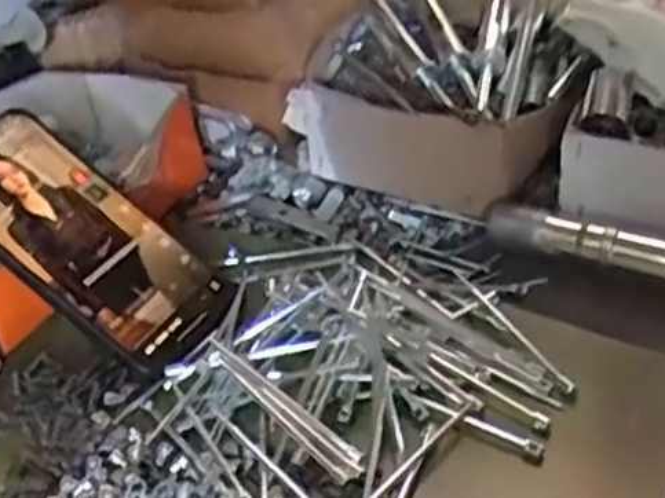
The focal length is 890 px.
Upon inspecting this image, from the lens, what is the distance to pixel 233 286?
0.475 m

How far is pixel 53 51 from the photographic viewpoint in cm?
63.2

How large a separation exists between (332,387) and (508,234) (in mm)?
141

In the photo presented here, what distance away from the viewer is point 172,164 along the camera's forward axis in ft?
1.785

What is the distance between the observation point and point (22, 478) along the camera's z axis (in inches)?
15.36

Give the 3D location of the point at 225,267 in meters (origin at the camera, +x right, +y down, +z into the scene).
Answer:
(-0.060, 0.010, 0.495)

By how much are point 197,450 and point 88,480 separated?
48 mm

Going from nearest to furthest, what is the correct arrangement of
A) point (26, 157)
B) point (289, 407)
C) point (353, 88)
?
1. point (289, 407)
2. point (26, 157)
3. point (353, 88)

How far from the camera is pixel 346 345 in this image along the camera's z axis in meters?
0.410

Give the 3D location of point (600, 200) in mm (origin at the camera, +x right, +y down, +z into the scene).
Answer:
(144, -26, 481)

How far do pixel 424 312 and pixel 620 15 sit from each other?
197 mm

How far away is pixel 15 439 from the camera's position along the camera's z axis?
0.412 m

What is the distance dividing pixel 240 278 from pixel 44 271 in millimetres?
105

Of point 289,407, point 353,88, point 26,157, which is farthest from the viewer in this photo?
point 353,88

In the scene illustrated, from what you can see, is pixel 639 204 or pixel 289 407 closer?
pixel 289 407

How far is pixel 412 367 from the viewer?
16.33 inches

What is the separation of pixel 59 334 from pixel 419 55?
26.0cm

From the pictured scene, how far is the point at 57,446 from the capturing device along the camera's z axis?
403 millimetres

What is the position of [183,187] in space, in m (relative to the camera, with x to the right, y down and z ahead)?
(-0.092, -0.038, 0.550)

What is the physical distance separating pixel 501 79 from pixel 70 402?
0.953 ft

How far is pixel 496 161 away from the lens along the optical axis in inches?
19.07

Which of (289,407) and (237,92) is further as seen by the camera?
(237,92)

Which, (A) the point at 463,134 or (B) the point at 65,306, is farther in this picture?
(A) the point at 463,134
